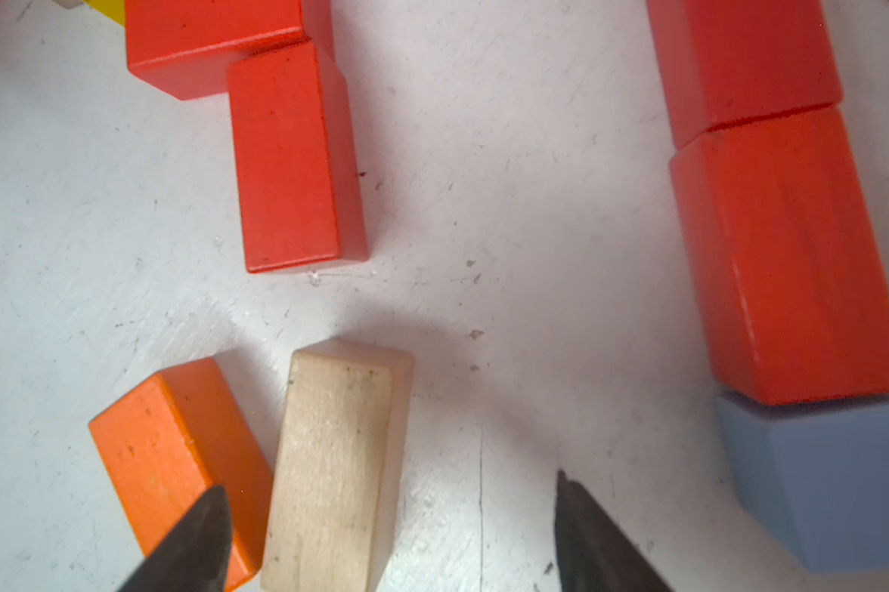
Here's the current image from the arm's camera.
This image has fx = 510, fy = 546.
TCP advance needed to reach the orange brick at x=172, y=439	42 millimetres.
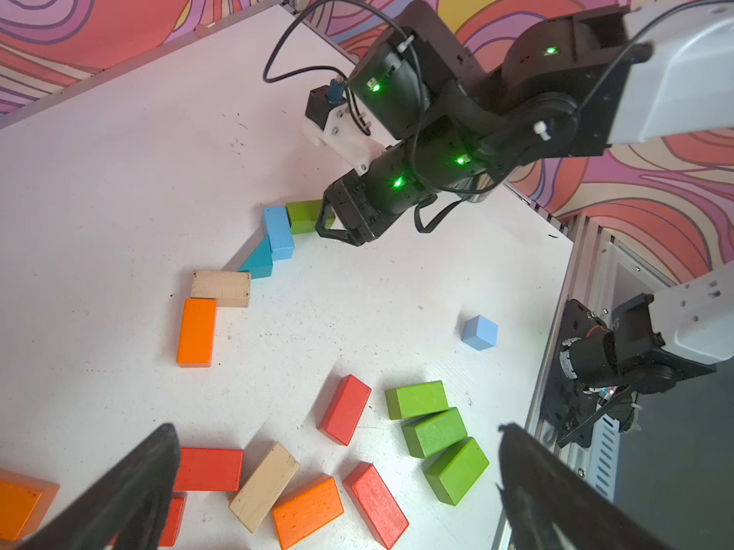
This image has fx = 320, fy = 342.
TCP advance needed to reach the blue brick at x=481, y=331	263 millimetres.
